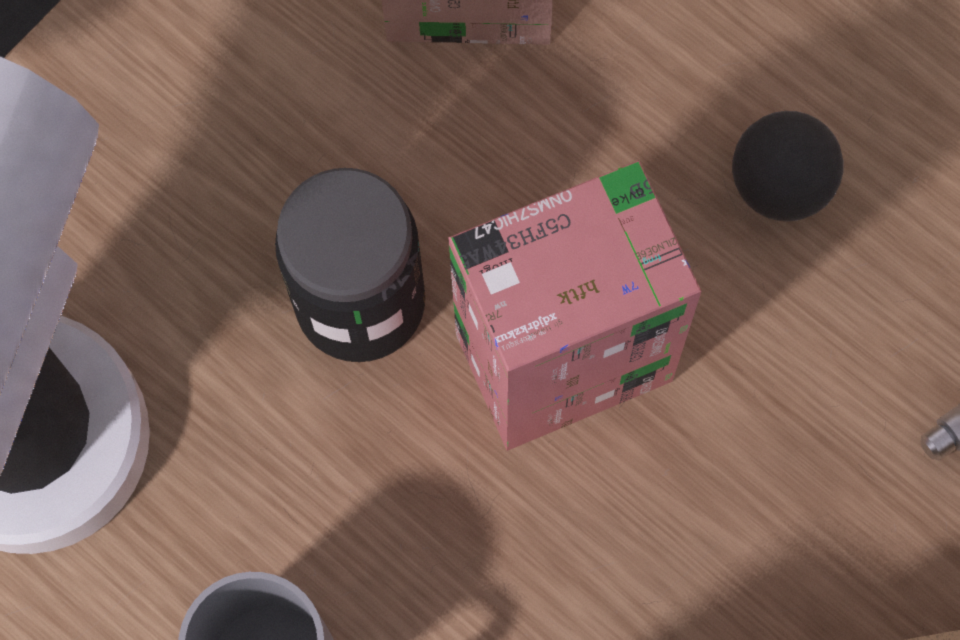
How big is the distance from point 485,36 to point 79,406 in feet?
0.967

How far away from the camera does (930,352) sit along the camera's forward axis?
1089 mm

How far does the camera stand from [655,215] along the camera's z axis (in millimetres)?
937

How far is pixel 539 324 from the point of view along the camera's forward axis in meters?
0.924

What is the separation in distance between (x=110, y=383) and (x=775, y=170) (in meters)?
0.349

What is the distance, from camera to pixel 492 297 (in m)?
0.927

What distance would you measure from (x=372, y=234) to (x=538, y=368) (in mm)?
108

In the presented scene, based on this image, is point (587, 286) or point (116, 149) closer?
point (587, 286)

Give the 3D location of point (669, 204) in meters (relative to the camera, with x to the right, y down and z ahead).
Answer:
(0.100, -0.061, 1.112)

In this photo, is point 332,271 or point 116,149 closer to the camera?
point 332,271

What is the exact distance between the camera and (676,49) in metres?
1.136

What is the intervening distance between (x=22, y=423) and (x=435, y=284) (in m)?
0.251

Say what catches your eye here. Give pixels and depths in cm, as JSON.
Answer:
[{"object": "box", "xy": [572, 303], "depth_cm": 92.6}, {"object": "ball", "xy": [787, 166], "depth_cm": 105.9}]

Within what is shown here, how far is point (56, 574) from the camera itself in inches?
41.82

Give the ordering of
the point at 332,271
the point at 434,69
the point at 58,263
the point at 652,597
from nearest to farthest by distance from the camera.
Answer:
the point at 58,263 → the point at 332,271 → the point at 652,597 → the point at 434,69

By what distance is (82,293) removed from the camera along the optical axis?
43.38 inches

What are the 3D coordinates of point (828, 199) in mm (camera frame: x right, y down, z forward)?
(177, -61, 1077)

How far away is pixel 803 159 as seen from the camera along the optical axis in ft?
3.474
